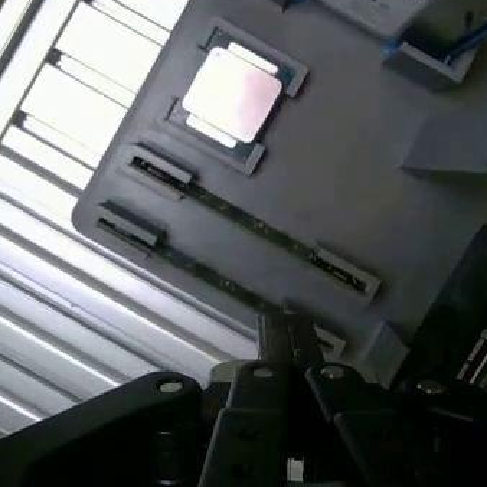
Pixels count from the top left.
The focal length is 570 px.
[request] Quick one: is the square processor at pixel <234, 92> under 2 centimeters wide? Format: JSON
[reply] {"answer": false}
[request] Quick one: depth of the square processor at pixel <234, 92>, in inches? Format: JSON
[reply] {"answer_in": 11.5}
